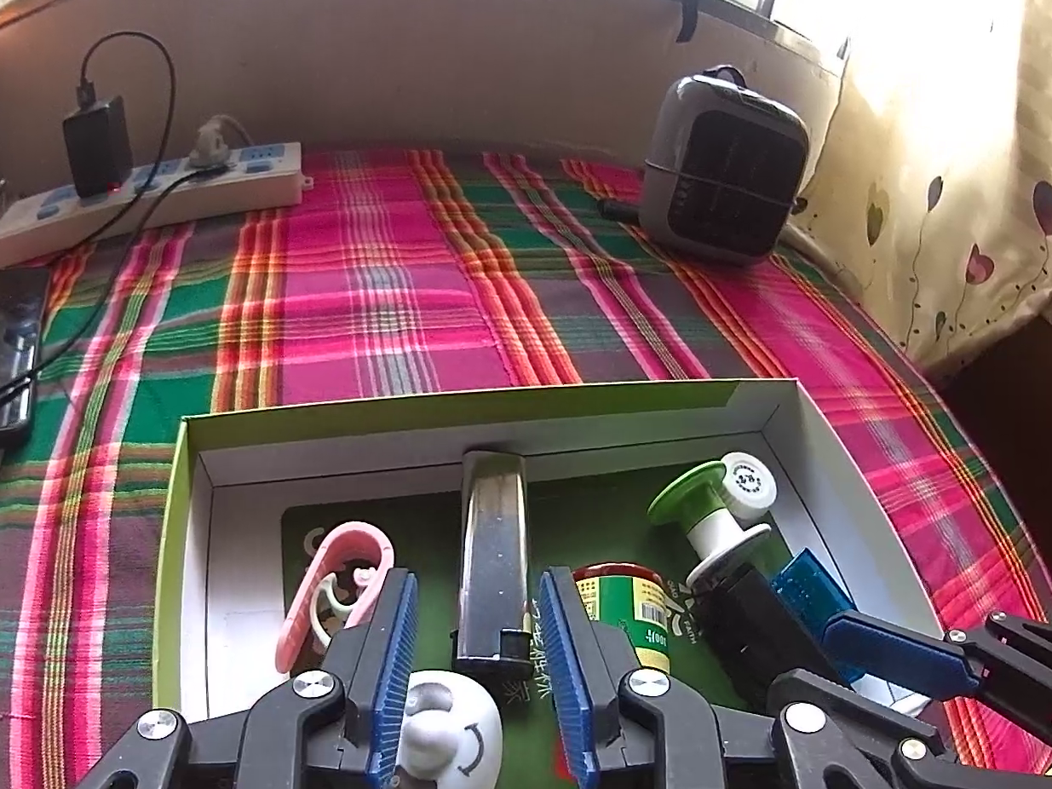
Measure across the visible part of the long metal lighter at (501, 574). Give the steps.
Actual size ≈ 2.0 cm
Endpoints: (461, 572), (527, 576)
Size in pixels = √((527 − 461)² + (576 − 572)²) = 66 px
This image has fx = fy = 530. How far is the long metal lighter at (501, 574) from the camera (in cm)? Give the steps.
Distance = focal length × actual size / size in pixels = 530 × 2.0 / 66 = 16.1 cm
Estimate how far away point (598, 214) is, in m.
0.37
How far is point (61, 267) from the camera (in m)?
0.25
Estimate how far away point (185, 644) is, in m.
0.12
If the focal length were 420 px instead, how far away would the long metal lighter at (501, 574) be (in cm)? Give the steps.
Distance = focal length × actual size / size in pixels = 420 × 2.0 / 66 = 12.7 cm
